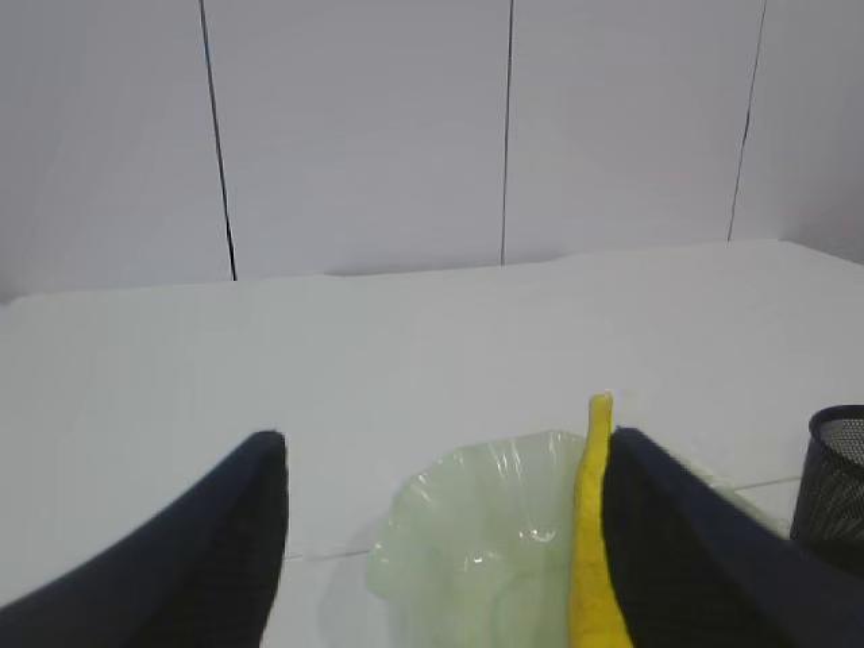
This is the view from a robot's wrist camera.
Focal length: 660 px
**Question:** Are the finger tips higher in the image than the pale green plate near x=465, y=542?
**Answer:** Yes.

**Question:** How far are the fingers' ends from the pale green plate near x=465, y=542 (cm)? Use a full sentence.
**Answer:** The distance from the fingertips to the pale green plate near x=465, y=542 is 28.6 centimetres.

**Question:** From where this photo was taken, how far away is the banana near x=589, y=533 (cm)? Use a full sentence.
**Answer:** The distance from the camera to the banana near x=589, y=533 is 37.5 centimetres.

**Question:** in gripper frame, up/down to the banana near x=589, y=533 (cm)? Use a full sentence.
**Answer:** In tool coordinates, the vertical delta from the gripper's pointing axis to the banana near x=589, y=533 is 18.3 centimetres down.

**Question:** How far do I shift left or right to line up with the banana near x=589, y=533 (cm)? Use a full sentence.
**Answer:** The arm's lateral step to align the jaws with the banana near x=589, y=533 is 8.4 centimetres right.

